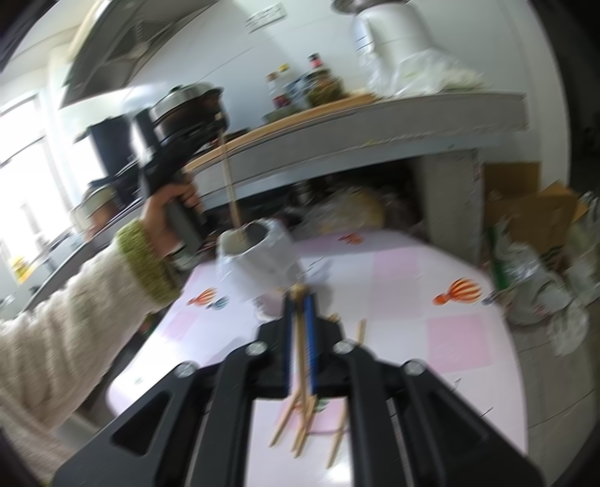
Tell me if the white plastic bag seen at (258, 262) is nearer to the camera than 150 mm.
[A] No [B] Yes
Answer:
[A]
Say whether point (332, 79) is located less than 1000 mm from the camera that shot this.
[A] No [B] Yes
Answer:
[B]
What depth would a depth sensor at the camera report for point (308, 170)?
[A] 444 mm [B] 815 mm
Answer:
[A]
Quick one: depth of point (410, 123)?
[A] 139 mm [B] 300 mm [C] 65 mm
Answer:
[B]
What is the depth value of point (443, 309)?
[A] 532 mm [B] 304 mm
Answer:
[B]
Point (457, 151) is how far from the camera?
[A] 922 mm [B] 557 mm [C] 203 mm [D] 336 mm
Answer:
[D]
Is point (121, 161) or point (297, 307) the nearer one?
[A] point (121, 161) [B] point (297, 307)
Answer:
[B]
